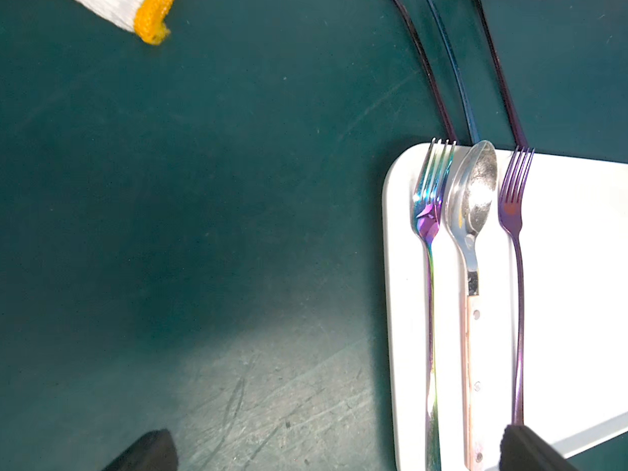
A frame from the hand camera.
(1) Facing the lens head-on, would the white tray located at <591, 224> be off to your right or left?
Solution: left
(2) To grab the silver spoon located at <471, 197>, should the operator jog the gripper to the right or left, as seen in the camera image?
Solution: right
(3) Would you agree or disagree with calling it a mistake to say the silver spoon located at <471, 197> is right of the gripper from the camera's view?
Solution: disagree
